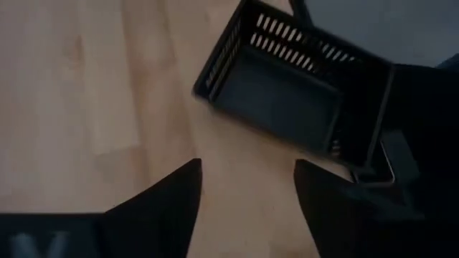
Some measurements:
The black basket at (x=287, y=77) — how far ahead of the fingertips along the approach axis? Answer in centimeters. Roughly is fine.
The black basket is 18 centimetres ahead.
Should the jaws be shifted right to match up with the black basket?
yes
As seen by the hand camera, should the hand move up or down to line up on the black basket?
Up, toward the black basket.
